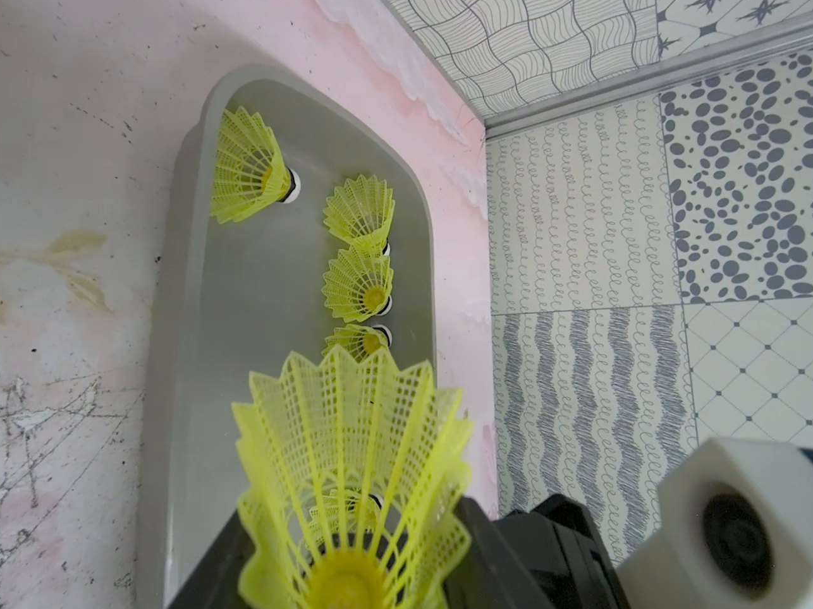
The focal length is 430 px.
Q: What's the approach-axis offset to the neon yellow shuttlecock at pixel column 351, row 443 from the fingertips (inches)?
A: around 1 inch
